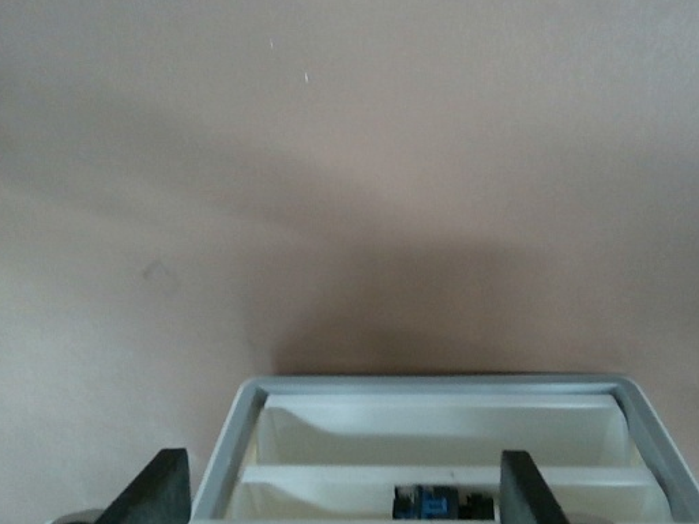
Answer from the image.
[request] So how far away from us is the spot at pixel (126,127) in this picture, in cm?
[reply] Around 33.3 centimeters.
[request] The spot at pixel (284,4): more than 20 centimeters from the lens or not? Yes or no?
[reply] yes
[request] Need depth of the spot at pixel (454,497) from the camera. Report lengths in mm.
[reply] I'd estimate 305 millimeters.
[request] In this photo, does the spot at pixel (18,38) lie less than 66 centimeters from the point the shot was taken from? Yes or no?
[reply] yes
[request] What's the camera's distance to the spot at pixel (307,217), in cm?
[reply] 34.3 centimeters from the camera.
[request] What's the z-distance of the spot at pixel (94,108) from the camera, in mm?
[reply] 330 millimeters.
